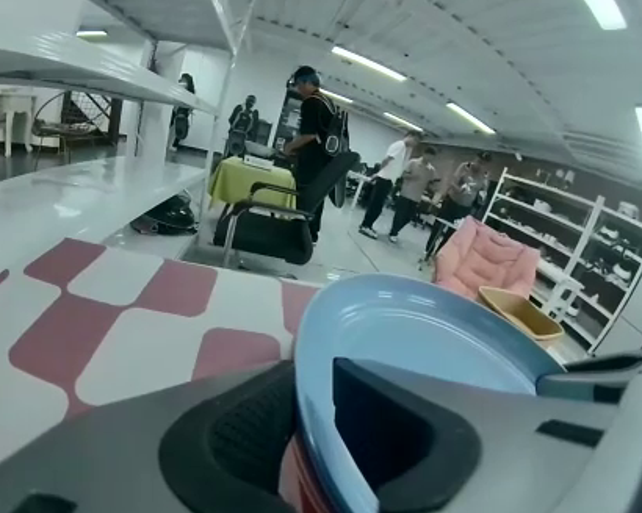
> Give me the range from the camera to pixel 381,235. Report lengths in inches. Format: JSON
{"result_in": 148.4}
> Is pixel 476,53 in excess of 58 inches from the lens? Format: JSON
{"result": true}
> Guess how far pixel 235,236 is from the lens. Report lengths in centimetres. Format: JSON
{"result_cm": 105.2}
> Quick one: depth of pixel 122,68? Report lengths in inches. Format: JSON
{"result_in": 12.6}
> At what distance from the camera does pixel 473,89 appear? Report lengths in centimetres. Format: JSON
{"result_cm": 302.3}
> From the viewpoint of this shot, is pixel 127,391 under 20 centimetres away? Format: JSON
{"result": true}
